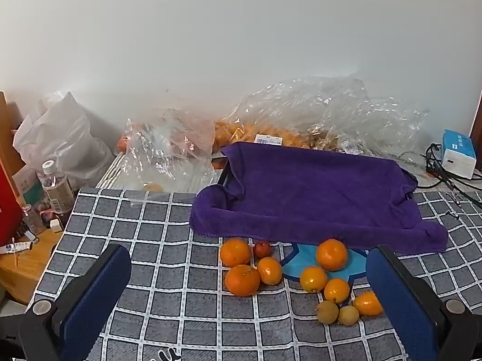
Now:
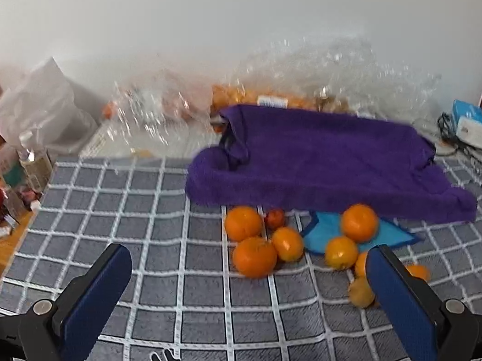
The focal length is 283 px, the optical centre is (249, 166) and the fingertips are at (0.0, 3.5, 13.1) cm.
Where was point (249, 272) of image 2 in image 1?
[237, 292]
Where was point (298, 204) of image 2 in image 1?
[283, 236]
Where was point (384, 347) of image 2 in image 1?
[342, 357]
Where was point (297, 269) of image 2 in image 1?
[277, 291]
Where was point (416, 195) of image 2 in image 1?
[389, 229]
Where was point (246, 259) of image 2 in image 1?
[235, 281]
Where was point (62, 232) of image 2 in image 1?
[86, 253]
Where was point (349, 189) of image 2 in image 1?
[327, 225]
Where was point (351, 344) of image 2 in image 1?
[314, 352]
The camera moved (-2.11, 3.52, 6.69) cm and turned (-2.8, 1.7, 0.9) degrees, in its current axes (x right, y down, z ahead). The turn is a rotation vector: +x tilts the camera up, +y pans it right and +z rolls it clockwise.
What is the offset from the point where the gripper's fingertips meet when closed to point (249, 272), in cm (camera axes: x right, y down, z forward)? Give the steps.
In image 1: (237, 292)
Lens distortion: too large to triangulate
Depth by eye ≈ 24.5 cm
Right of the camera ≈ 0.0 cm
Down from the camera ≈ 9.7 cm
Offset = (right, down, depth) − fingertips = (0.0, 9.7, 24.5) − (0.0, 3.5, 13.1) = (0.0, 6.2, 11.4) cm
Between the fingers? no
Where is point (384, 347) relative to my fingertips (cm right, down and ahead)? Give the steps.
In image 1: (342, 357)
Lens distortion: too large to triangulate
Depth by eye ≈ 18.8 cm
Right of the camera ≈ 11.8 cm
Down from the camera ≈ 15.8 cm
Offset = (right, down, depth) − fingertips = (11.8, 15.8, 18.8) − (0.0, 3.5, 13.1) = (11.8, 12.3, 5.7) cm
Between the fingers? no
